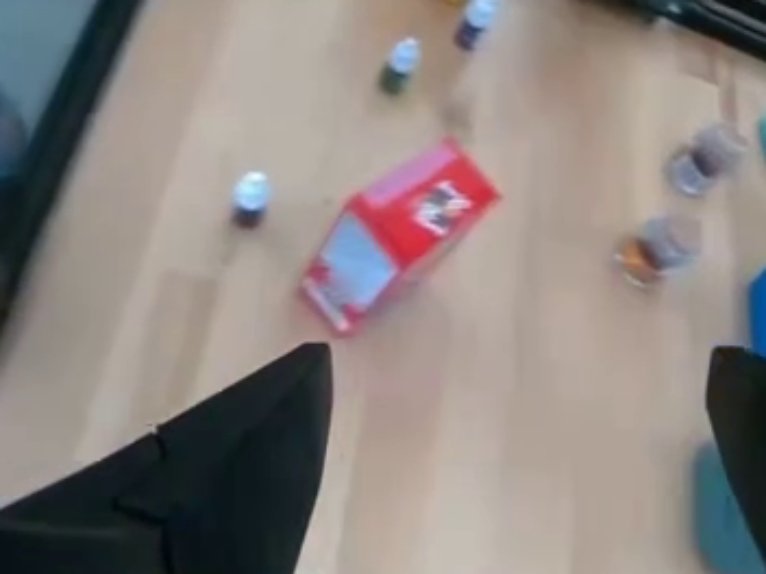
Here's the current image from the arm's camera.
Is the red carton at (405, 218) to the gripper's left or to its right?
Left

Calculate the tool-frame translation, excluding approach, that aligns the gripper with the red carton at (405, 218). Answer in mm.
38 millimetres to the left, 44 millimetres down

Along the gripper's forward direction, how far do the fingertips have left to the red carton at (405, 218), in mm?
About 221 millimetres

